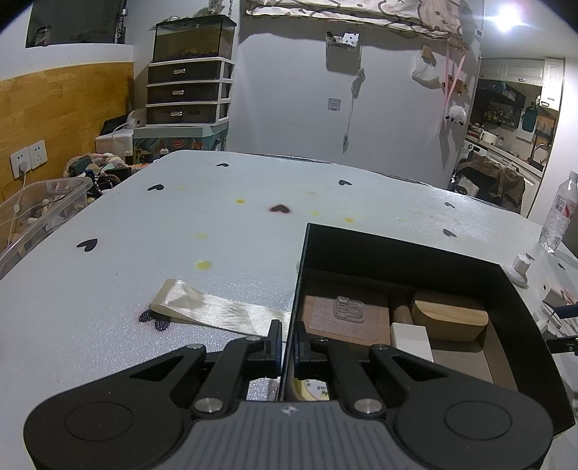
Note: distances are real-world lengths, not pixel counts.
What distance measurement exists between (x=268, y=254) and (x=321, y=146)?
1016mm

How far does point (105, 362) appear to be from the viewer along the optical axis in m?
0.151

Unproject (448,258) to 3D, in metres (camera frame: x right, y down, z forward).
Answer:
(0.140, -0.004, 0.208)

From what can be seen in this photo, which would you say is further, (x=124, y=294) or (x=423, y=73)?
(x=423, y=73)

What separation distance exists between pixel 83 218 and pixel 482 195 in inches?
58.13

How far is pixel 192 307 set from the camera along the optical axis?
0.206 metres

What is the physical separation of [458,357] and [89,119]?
4.360ft

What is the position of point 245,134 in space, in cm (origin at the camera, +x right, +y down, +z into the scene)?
(-19.7, -59.4, 113.3)

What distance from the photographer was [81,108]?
2.306 ft

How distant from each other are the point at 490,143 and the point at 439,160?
1799 millimetres

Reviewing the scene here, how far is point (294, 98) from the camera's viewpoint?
3.365ft

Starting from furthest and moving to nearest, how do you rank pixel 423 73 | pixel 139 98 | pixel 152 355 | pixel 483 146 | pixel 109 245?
pixel 483 146
pixel 139 98
pixel 423 73
pixel 109 245
pixel 152 355

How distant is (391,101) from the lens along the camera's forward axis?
3.192 feet

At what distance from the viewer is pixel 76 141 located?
29.17 inches

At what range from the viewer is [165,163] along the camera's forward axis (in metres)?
0.507

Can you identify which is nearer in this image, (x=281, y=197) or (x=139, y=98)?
(x=281, y=197)

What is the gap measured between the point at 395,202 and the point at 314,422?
480 millimetres

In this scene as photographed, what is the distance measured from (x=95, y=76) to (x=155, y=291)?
3.830 feet

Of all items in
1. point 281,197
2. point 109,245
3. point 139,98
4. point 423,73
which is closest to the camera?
point 109,245

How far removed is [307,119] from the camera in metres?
1.077

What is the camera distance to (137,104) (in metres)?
1.028

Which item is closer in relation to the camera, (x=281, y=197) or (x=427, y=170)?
(x=281, y=197)

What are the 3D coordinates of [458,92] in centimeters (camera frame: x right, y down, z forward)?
(77.4, -78.1, 86.0)
